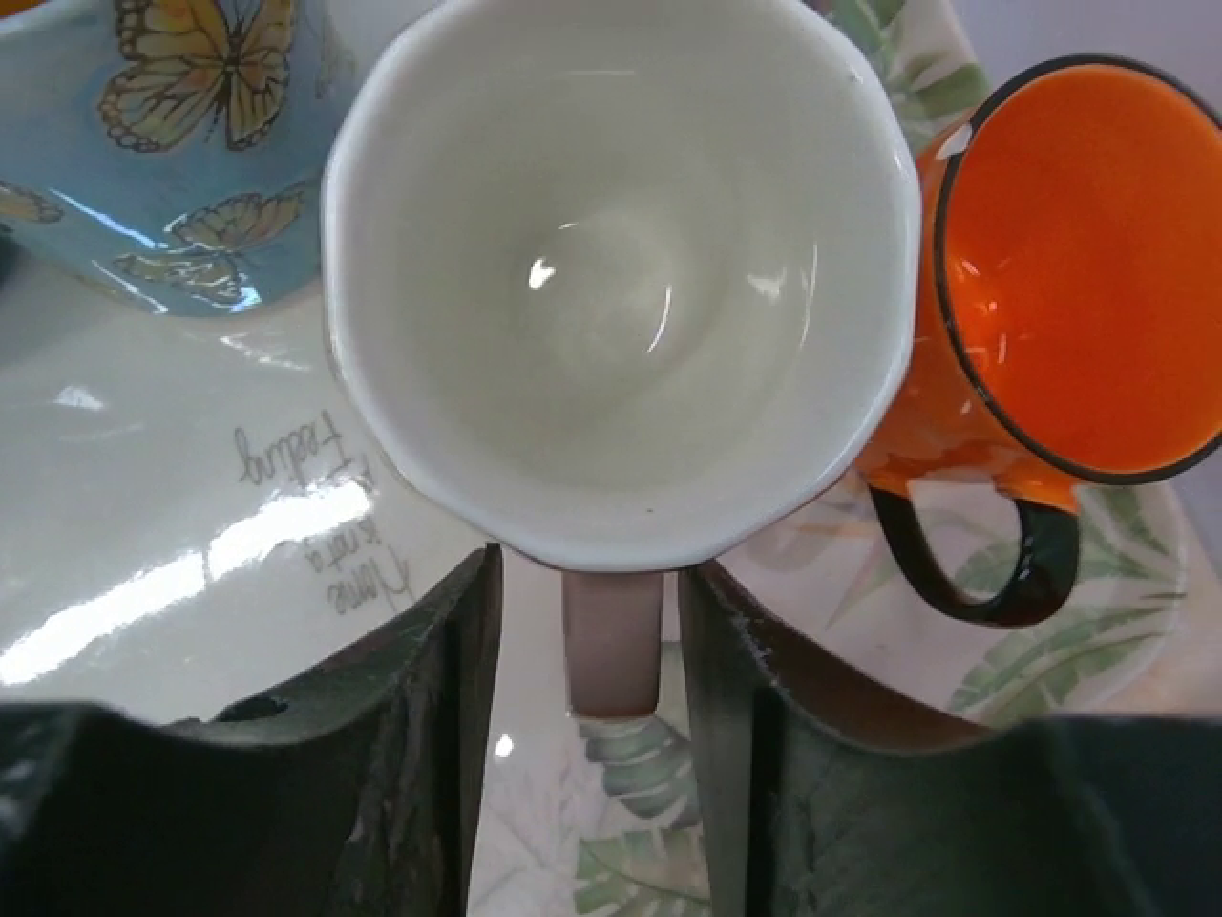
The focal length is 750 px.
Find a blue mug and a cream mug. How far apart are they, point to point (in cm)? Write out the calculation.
Blue mug: pixel (167, 125), depth: about 11.2 cm
Cream mug: pixel (621, 224), depth: about 12.5 cm
Difference in the image plane: about 7.0 cm
Depth difference = 12.5 - 11.2 = 1.3 cm
Straight-line distance = sqrt(difference in the image plane^2 + depth difference^2) = sqrt(7.0^2 + 1.3^2) = 7.1 cm
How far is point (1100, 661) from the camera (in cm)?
24.0
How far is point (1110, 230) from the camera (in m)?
0.173
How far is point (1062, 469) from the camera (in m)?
0.149
